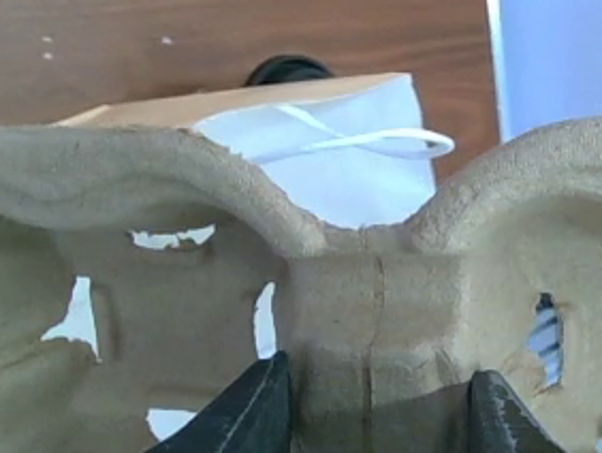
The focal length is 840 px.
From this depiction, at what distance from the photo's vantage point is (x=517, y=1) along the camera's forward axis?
0.862 metres

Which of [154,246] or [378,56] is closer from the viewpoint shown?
[154,246]

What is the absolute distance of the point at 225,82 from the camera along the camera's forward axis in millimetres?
620

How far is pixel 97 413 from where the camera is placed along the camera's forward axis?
18.1 centimetres

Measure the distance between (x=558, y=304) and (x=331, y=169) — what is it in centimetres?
19.5

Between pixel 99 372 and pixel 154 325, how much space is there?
0.056 ft

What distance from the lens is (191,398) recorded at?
176 mm

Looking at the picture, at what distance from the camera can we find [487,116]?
0.825 m

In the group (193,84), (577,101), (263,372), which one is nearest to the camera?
(263,372)

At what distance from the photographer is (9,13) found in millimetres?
521

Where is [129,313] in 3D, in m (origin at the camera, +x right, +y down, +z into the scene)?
(-0.034, 0.018, 0.177)

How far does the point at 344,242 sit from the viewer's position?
13.5 cm

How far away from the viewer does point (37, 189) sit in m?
0.142

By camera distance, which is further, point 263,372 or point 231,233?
point 231,233

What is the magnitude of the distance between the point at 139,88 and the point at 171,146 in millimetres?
456

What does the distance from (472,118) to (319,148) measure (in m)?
0.507

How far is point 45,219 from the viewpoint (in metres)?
0.147

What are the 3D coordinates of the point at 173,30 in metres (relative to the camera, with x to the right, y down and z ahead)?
(-0.086, -0.135, 0.591)

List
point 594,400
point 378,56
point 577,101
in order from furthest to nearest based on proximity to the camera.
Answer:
point 577,101 > point 378,56 > point 594,400

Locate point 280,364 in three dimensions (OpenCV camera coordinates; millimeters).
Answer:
(-3, 21, 129)

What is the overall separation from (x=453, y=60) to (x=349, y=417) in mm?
692
